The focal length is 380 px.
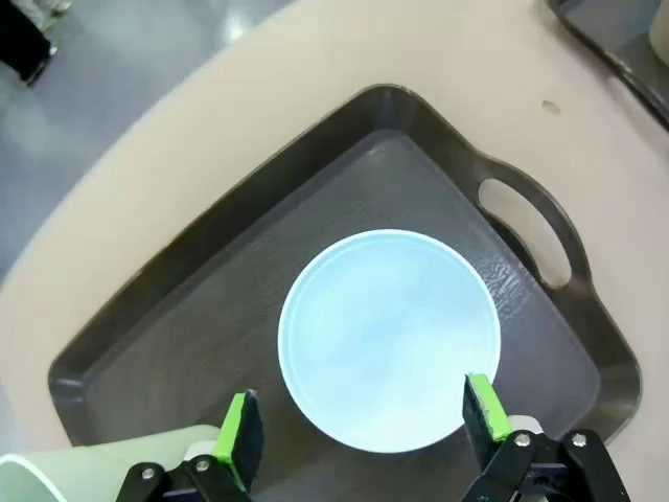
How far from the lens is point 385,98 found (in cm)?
24.9

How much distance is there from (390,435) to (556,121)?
250 millimetres

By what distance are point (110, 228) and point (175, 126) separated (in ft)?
0.360

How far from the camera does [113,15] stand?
5.599 feet

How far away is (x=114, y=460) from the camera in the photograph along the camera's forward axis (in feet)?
0.445

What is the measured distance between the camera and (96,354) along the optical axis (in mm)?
273

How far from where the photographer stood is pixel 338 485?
0.222 meters

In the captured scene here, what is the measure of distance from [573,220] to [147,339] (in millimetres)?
330

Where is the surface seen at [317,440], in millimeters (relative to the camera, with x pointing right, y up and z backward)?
(-11, -121, -231)

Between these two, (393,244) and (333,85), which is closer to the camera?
(393,244)

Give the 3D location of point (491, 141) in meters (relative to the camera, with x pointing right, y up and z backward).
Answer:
(0.115, 0.084, -0.252)

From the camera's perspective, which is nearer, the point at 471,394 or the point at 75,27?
the point at 471,394

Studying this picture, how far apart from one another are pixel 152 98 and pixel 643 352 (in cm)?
180.4

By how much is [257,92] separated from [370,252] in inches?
7.46

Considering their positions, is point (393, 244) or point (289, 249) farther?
point (289, 249)

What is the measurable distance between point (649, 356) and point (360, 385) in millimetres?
216

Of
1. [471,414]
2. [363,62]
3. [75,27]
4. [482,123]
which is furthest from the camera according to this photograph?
[75,27]

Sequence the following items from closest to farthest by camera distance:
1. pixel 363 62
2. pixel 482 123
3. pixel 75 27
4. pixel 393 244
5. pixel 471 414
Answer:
1. pixel 471 414
2. pixel 393 244
3. pixel 482 123
4. pixel 363 62
5. pixel 75 27

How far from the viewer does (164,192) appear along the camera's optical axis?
0.973 ft

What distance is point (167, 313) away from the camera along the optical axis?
270mm

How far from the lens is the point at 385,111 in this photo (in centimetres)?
25.6

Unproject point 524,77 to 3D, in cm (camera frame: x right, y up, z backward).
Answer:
(15.3, 14.4, -25.5)

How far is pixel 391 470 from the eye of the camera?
0.218 metres
